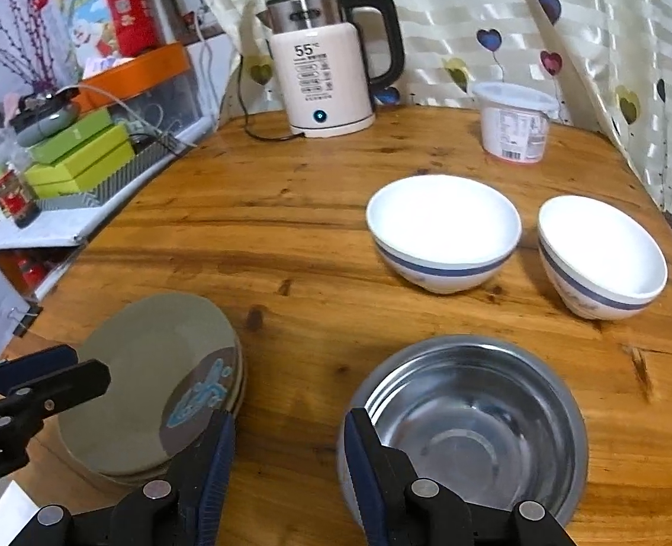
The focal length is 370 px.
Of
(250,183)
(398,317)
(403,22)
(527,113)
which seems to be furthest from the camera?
(403,22)

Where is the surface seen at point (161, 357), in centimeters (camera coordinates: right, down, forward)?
(-12.7, 6.0, 23.9)

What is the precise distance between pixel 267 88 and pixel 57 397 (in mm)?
781

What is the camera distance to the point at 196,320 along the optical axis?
0.247 m

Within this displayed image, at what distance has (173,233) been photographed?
1.330 feet

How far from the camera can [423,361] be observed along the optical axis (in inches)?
7.65

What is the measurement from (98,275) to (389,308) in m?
0.342

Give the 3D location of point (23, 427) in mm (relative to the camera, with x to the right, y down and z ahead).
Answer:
(-116, 55, 89)

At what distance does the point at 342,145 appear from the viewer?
0.514 metres

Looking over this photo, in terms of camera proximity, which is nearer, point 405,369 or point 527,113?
point 405,369

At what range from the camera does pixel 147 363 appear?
0.780 ft

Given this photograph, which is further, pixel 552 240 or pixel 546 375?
pixel 552 240

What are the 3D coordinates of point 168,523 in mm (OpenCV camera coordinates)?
(-34, 52, 57)

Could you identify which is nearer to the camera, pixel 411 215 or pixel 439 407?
pixel 439 407

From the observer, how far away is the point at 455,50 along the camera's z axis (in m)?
0.574

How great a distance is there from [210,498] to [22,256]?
3.884 ft

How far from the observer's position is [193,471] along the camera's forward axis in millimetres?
74

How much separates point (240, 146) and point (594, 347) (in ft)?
1.886

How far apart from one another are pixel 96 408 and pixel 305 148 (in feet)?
1.454

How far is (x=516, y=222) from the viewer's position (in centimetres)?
23.5

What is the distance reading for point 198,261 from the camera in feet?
1.161

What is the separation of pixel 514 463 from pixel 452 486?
40 millimetres

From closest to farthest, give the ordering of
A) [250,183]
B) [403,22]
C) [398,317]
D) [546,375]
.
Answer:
1. [546,375]
2. [398,317]
3. [250,183]
4. [403,22]
